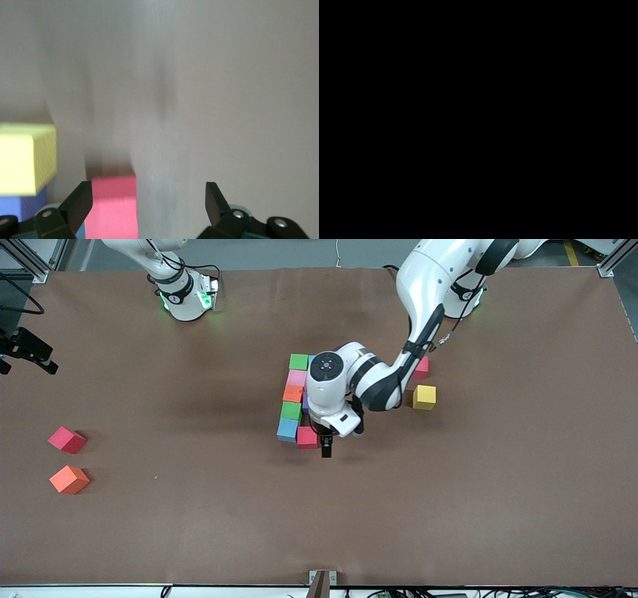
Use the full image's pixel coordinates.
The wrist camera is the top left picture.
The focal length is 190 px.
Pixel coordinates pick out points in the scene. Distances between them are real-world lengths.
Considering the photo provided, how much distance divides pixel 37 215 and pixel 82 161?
0.520ft

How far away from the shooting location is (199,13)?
25.0 centimetres

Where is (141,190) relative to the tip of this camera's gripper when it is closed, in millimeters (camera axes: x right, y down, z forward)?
(-17, 37, 110)

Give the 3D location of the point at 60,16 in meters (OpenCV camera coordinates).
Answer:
(-0.121, -0.126, 0.228)

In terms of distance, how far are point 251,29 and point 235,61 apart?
0.156ft

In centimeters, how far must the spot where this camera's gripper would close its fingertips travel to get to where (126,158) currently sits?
10.8

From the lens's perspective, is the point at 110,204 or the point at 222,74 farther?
the point at 222,74

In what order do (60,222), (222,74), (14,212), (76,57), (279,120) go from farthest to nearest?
1. (279,120)
2. (222,74)
3. (76,57)
4. (14,212)
5. (60,222)

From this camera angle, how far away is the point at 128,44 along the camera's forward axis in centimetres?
24.4

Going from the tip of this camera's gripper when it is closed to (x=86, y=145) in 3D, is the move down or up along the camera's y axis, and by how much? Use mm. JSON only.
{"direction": "up", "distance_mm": 30}

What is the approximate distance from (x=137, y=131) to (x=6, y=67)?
17.5cm

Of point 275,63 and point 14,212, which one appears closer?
point 14,212

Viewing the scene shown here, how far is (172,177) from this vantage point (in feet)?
0.91

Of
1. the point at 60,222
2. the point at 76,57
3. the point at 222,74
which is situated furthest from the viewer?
the point at 222,74

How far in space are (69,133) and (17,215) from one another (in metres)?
0.10

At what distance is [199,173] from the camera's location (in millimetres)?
283

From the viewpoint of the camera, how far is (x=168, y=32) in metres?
0.25

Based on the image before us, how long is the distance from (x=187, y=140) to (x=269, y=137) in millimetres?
127

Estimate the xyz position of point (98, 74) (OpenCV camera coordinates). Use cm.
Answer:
(-7.9, -6.0, 24.4)

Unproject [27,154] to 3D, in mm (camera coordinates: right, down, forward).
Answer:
(-132, 32, 189)

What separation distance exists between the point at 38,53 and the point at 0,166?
135 millimetres

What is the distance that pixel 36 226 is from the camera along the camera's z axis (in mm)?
95

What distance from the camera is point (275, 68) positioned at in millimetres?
276

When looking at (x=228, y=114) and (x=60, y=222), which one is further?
(x=228, y=114)

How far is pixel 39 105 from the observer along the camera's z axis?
24.0 cm

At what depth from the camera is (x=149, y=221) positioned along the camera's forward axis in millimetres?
283

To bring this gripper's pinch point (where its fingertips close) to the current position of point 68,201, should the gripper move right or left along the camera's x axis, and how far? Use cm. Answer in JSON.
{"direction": "left", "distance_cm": 4.7}
